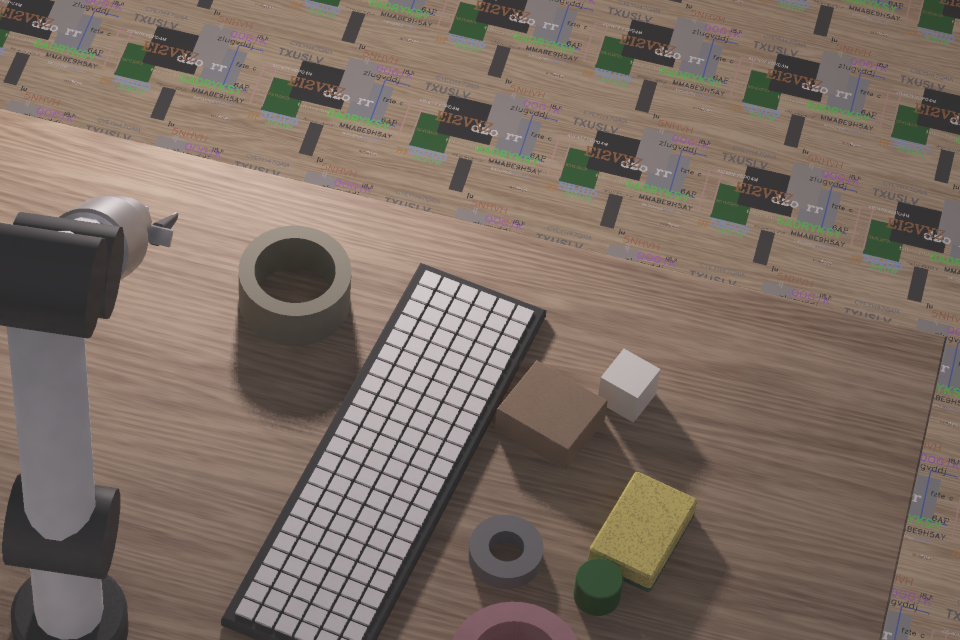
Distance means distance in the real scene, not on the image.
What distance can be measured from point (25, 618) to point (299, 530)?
0.26 meters

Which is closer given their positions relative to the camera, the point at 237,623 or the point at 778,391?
the point at 237,623

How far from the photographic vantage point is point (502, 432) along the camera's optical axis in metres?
3.03

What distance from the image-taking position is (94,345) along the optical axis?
10.059ft

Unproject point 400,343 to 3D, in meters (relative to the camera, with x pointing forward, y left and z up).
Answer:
(3.066, 0.074, -0.022)

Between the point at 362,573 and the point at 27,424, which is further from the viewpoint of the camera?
the point at 362,573

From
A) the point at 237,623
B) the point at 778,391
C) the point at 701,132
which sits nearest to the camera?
the point at 237,623

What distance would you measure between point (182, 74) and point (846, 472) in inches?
55.31

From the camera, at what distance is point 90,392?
303.5 centimetres

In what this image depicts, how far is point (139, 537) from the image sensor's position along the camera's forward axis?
2.95m

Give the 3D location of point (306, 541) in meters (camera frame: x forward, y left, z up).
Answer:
(2.937, 0.155, -0.197)

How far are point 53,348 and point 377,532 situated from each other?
0.53 meters

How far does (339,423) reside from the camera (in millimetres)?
3013

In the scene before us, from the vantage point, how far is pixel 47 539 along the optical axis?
271.1 centimetres

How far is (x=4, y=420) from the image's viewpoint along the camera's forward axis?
3.01m

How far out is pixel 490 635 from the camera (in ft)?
9.41

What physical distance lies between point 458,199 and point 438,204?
2.6cm

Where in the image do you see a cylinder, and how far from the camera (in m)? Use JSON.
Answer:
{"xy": [598, 587], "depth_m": 2.905}
